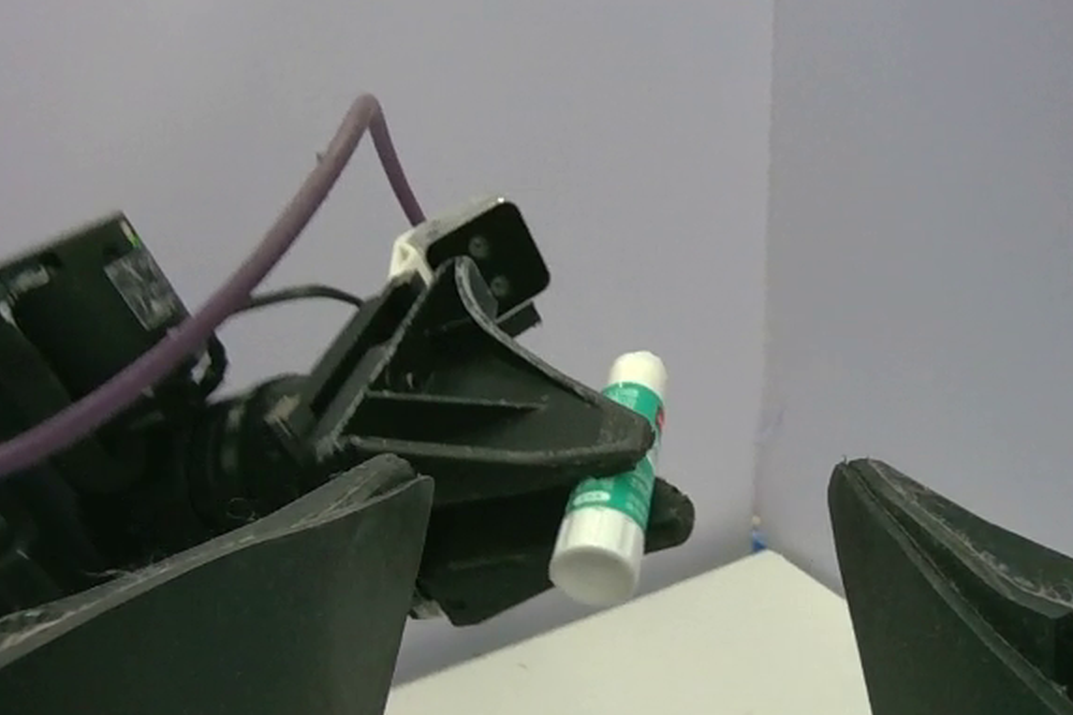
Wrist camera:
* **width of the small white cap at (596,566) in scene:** 1.9 centimeters
